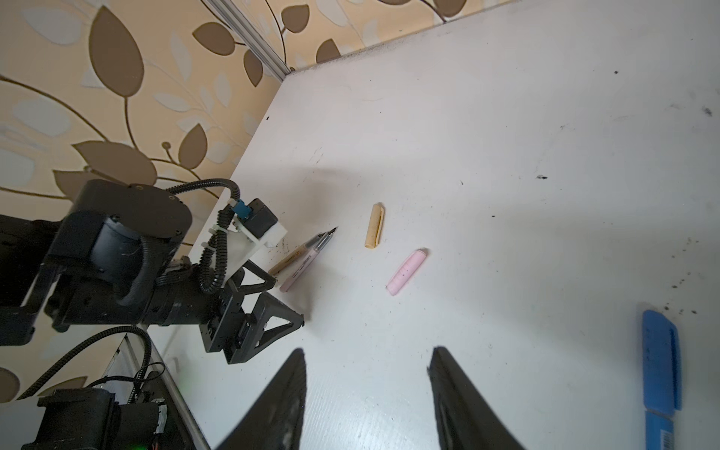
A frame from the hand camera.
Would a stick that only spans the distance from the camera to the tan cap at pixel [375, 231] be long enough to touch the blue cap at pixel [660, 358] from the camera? yes
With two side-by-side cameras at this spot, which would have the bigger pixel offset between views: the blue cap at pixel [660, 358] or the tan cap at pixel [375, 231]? the blue cap
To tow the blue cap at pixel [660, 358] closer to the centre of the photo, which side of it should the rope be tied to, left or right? left
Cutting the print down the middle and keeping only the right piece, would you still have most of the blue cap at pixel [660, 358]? yes
